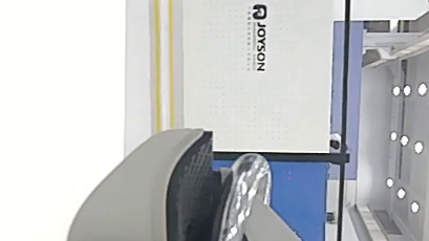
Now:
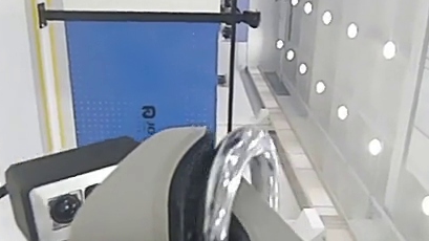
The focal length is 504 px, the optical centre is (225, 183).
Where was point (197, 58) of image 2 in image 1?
[307, 195]
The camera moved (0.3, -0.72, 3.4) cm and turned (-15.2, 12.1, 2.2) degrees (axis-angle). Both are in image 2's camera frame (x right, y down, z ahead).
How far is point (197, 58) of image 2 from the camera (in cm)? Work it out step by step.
Same point in image 1: (307, 195)
Lens distortion: small
Without the rotation = (307, 195) rotated by (15.2, -12.1, -2.2) degrees = (198, 58)
Parallax in x = 198 - 197 = 1 px, too small to triangulate
Estimated depth: about 321.9 cm
